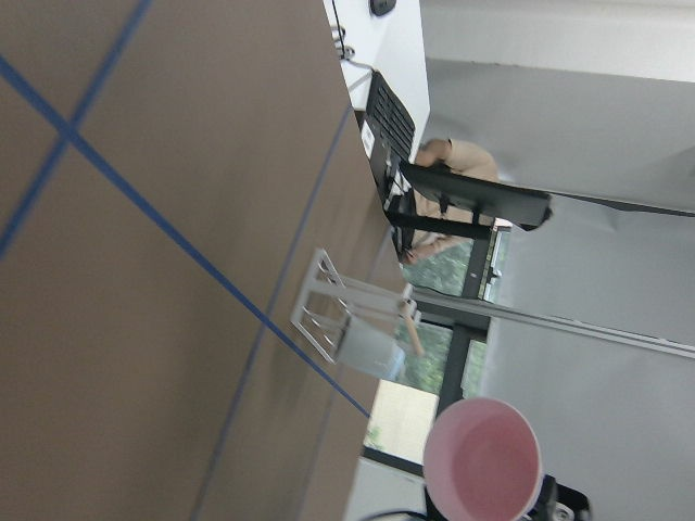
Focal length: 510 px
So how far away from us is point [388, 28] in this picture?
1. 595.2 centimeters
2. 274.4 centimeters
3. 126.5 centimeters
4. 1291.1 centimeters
3
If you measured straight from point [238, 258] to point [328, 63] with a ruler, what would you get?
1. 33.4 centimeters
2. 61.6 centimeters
1
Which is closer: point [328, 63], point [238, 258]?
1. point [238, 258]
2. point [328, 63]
1
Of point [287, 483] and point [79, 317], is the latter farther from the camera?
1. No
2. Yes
1
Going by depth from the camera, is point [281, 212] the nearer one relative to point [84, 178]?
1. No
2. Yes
1
